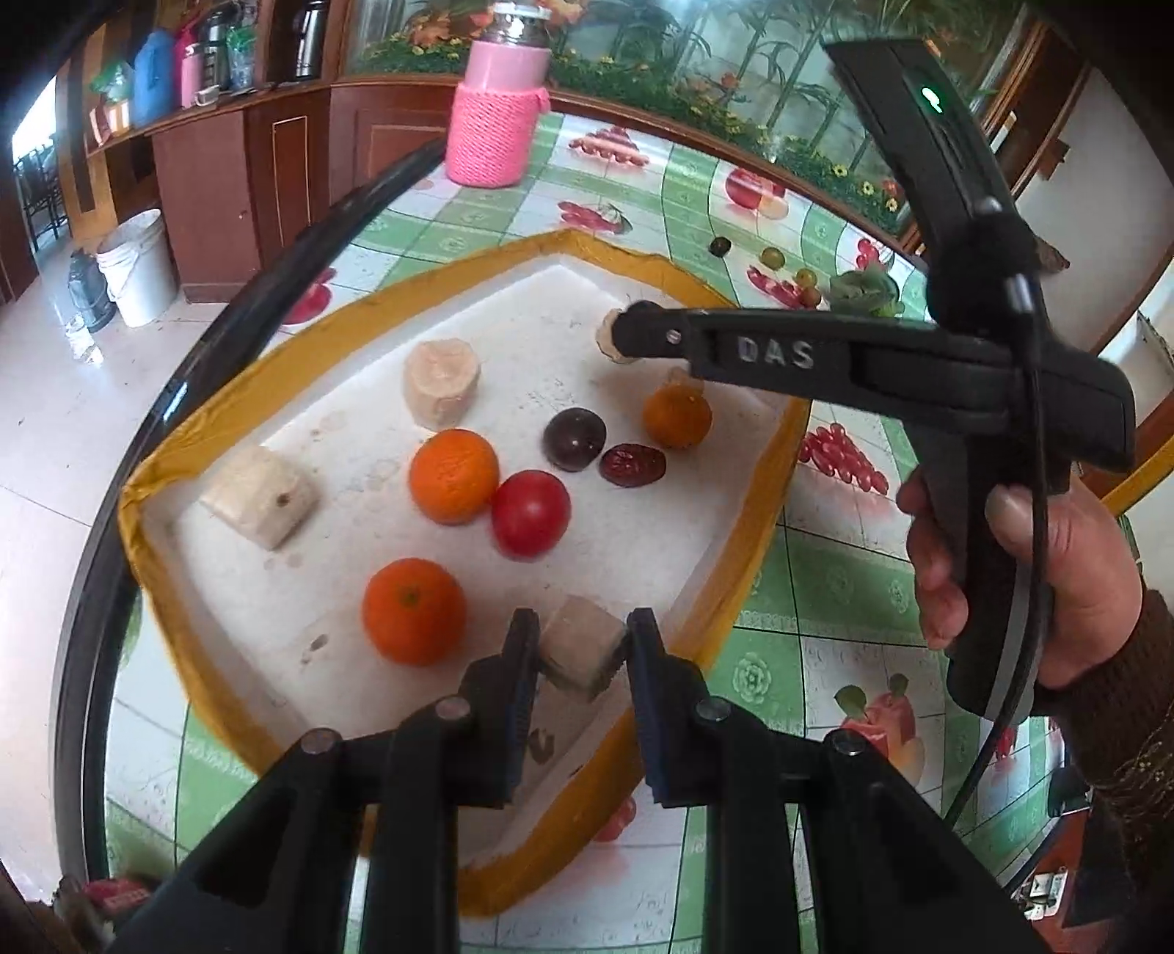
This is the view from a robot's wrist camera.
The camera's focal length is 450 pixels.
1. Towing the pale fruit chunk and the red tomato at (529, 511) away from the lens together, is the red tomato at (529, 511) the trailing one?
no
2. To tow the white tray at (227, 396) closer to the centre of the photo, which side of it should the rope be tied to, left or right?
right
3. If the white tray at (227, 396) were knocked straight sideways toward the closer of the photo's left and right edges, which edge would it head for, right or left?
left
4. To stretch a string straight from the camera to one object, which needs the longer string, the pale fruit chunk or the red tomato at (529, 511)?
the red tomato
